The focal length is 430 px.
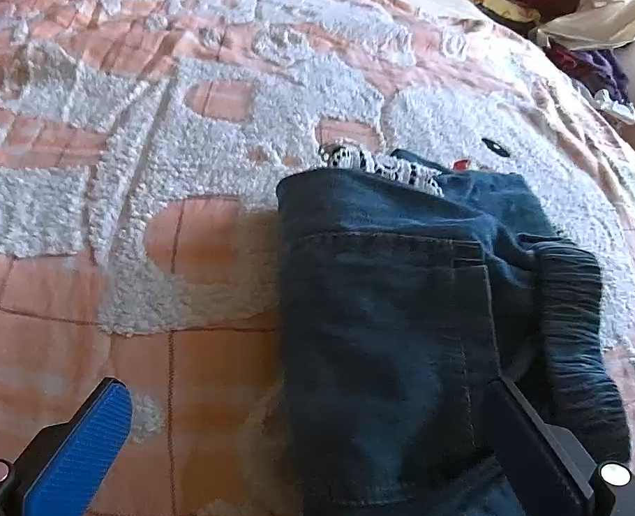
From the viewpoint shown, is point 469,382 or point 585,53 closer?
point 469,382

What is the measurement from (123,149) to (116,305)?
0.345 ft

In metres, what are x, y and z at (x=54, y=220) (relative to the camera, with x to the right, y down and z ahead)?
(-0.131, -0.019, 0.185)

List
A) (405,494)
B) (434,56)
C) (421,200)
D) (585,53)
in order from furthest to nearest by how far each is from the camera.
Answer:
(585,53) > (434,56) > (421,200) > (405,494)

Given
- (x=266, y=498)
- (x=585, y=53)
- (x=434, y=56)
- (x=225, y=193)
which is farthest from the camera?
(x=585, y=53)

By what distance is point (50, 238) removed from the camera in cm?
17.8

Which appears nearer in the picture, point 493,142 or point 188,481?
point 188,481

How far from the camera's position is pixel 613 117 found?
1.238m

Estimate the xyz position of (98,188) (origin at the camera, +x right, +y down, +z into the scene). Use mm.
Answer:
(-116, -37, 205)

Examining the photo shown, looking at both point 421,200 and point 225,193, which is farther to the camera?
point 225,193

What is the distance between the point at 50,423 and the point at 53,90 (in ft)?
0.744

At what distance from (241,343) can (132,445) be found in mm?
62

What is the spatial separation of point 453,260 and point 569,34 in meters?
1.755

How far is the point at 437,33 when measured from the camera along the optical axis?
1.679ft

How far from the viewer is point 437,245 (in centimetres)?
16.6

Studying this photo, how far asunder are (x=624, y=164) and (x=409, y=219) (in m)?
0.462

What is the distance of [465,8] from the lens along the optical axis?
0.817 metres

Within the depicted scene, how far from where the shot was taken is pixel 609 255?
302 millimetres

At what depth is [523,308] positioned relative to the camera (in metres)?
0.162

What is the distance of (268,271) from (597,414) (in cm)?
15.6

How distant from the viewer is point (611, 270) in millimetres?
291

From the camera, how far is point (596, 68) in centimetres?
126.3

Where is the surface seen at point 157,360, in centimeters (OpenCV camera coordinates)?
(-6.4, 4.1, 16.2)
